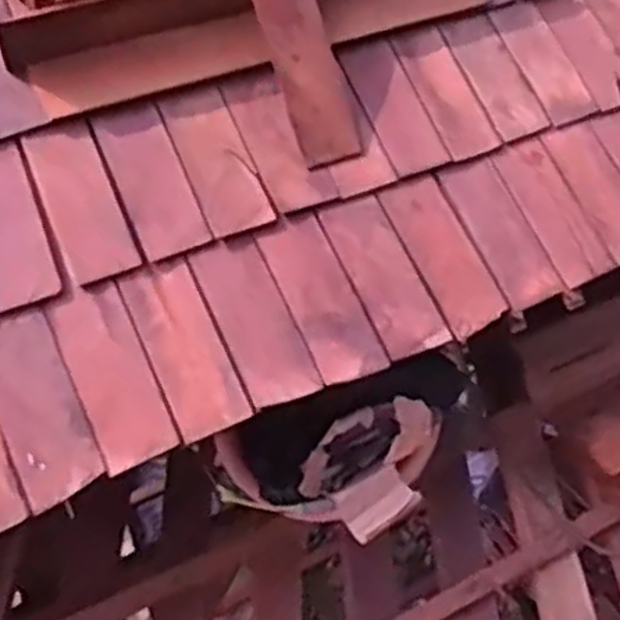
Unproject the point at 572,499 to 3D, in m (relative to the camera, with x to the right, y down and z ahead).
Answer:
(0.374, 0.270, 1.242)

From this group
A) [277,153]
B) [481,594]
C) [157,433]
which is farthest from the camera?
[481,594]

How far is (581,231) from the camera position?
3.406 ft

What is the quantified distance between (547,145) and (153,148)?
0.481 metres

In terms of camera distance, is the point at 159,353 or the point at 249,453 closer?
the point at 159,353

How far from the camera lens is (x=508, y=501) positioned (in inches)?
49.01

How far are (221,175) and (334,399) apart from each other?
29.7cm

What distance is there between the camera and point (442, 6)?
108.5 cm

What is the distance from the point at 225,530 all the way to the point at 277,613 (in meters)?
0.129

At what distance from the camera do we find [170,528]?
48.04 inches

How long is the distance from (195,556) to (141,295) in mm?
447

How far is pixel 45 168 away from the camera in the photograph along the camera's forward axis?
0.956 m

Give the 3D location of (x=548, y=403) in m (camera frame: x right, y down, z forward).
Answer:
(0.348, 0.137, 1.262)

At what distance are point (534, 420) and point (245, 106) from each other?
24.24 inches

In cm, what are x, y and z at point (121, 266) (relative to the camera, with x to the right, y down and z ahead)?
(-20.0, -4.8, 94.6)

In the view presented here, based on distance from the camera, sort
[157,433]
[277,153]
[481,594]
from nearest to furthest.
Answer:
[157,433]
[277,153]
[481,594]

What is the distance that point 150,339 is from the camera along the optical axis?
3.055 feet

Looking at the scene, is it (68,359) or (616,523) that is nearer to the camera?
(68,359)

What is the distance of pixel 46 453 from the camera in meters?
0.887

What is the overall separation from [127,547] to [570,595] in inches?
23.87

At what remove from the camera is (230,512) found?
1230mm

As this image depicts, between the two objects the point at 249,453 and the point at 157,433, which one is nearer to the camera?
the point at 157,433

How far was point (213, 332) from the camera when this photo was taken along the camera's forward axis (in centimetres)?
93.9
